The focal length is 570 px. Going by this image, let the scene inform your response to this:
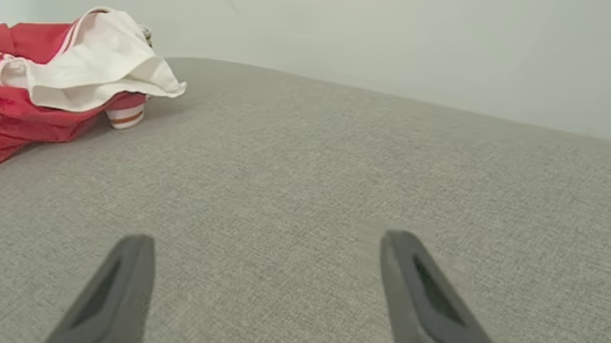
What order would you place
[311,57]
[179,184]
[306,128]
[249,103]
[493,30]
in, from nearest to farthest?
1. [179,184]
2. [306,128]
3. [249,103]
4. [493,30]
5. [311,57]

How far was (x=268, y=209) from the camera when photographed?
0.310m

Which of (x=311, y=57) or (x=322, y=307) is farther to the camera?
(x=311, y=57)

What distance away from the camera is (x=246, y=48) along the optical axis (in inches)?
30.71

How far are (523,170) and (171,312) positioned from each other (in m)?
0.216

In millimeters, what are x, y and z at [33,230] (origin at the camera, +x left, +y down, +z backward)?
(157, 33, -320)

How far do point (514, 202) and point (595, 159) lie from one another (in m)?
0.086

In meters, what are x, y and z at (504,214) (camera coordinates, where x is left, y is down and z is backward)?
(-0.102, 0.022, -0.291)

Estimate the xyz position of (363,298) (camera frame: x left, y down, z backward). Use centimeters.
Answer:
(-2.6, 5.5, -24.3)

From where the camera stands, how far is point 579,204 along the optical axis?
11.73 inches

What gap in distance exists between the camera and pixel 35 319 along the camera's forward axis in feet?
0.846

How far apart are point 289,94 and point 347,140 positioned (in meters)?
0.115

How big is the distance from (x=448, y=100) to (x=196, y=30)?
0.392 metres

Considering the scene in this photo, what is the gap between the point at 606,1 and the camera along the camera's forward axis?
500mm

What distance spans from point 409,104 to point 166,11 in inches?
20.49

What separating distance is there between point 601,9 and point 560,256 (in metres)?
0.332

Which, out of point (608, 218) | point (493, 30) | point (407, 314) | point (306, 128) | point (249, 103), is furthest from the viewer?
point (493, 30)

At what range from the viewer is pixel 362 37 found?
0.663 m

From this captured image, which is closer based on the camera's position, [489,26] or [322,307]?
[322,307]

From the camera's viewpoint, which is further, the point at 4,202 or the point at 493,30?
the point at 493,30

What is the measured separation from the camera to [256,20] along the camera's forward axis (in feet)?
2.465

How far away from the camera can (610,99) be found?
52.3 cm

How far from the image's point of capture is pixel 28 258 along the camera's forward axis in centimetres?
29.7
